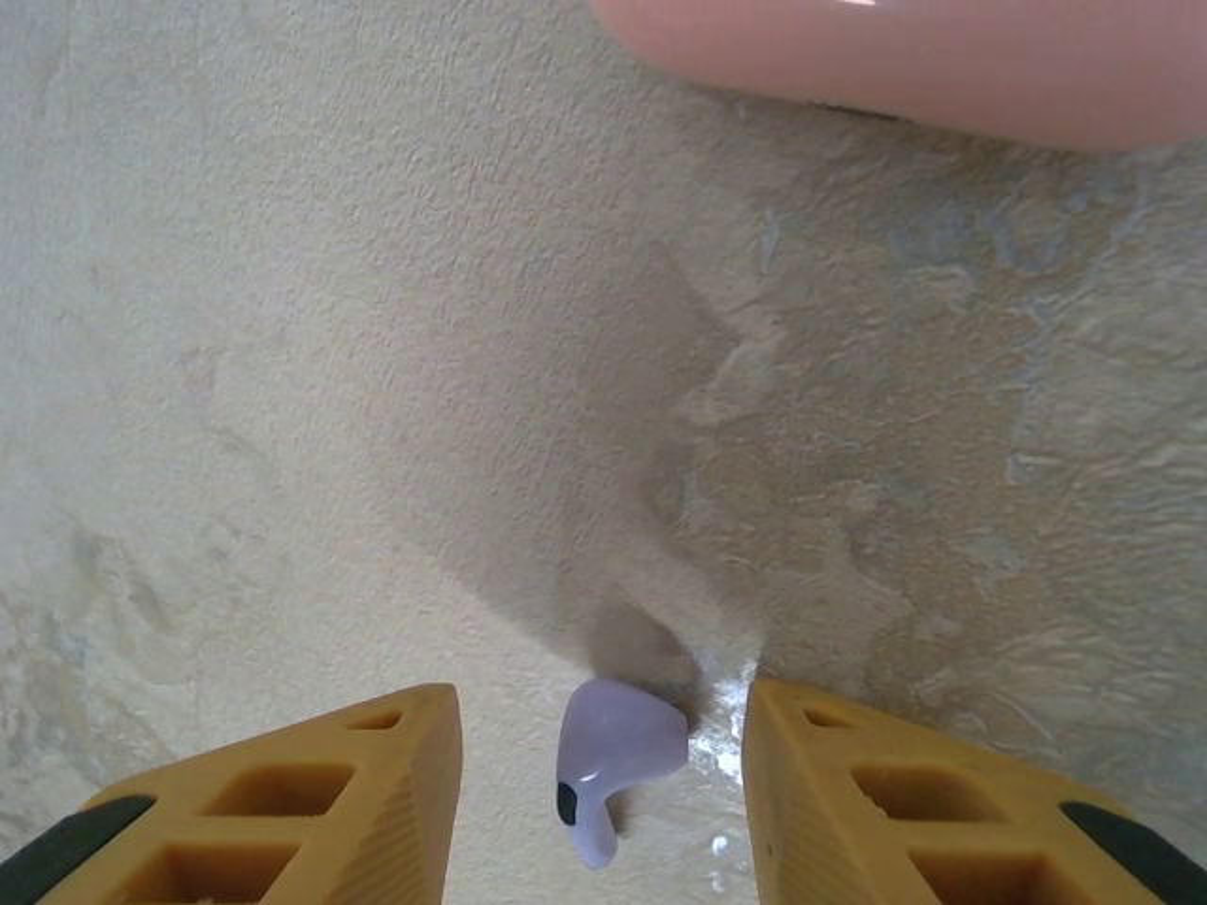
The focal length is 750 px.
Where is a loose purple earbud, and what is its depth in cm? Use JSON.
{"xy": [613, 747], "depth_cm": 9.0}
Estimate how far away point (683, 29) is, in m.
0.06
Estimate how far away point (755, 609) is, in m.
0.09
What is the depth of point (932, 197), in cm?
7.0
